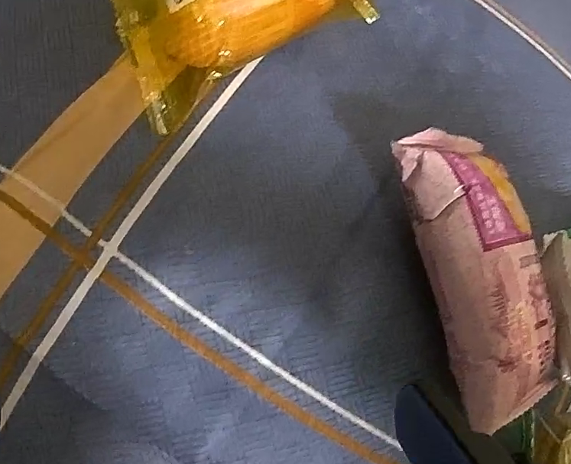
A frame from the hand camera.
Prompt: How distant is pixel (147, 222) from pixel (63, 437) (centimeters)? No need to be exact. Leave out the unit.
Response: 7

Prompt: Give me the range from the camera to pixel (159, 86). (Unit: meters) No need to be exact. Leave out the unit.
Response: 0.15

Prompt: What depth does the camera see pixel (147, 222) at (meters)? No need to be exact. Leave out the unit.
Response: 0.15

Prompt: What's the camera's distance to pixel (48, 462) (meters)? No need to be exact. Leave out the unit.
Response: 0.12

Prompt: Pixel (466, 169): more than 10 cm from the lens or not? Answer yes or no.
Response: Yes.

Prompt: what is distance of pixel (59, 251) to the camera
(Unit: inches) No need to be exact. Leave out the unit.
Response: 5

